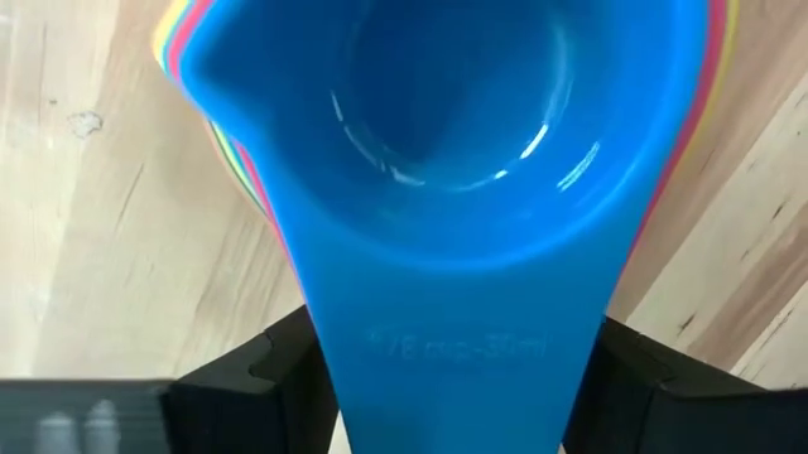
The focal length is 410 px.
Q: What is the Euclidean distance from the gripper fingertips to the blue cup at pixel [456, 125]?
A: roughly 5.0 cm
